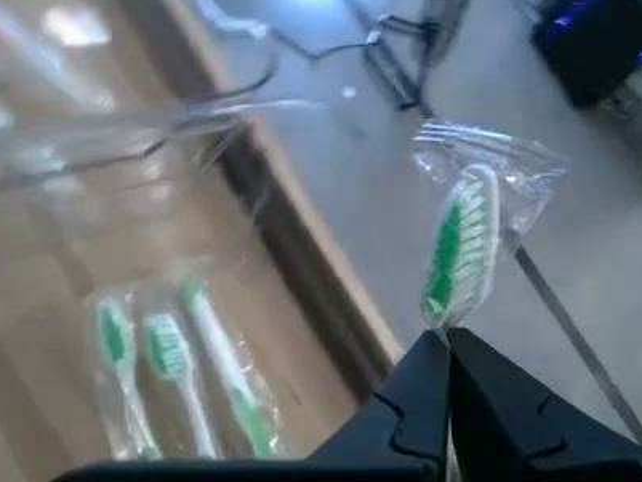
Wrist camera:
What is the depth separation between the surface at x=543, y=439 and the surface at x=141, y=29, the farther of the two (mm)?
272 mm
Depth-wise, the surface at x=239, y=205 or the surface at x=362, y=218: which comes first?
the surface at x=239, y=205
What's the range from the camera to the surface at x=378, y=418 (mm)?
65 mm
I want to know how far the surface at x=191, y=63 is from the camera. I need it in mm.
317 mm
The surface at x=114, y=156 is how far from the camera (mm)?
280 mm
